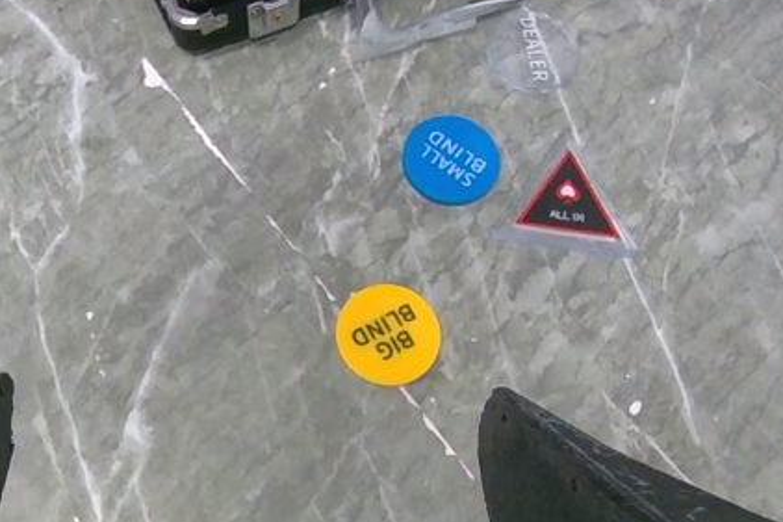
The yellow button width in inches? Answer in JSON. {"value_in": 2.0}
